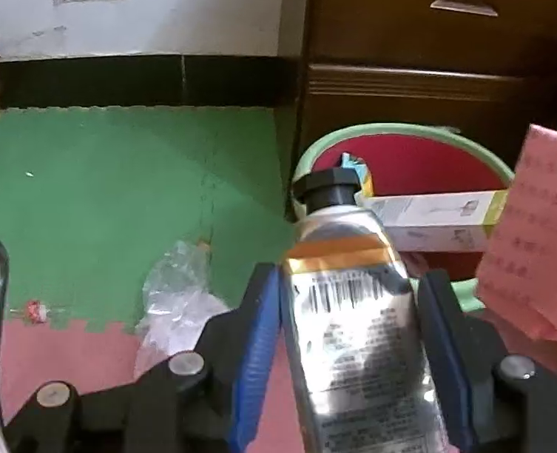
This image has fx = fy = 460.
Q: If you measured from the camera, would the silver tube at (359, 338) or the floor mat at (100, 175) be closer? Tell me briefly.
A: The silver tube sits closer.
Q: Say the depth of the spot at (252, 166). Tell me briefly.
A: 0.850 m.
Q: Based on this photo, what's the distance between the spot at (490, 7) and the floor mat at (100, 175)? Tell me briefly.
A: Roughly 0.711 m.
Q: Could you figure out which of the spot at (450, 297) and the spot at (42, 400) is farther away? Tell me briefly.
A: Probably the spot at (450, 297).
Q: In terms of depth, which comes first from the camera: the spot at (475, 340) or the spot at (74, 75)? Tell me briefly.
A: Closer: the spot at (475, 340)
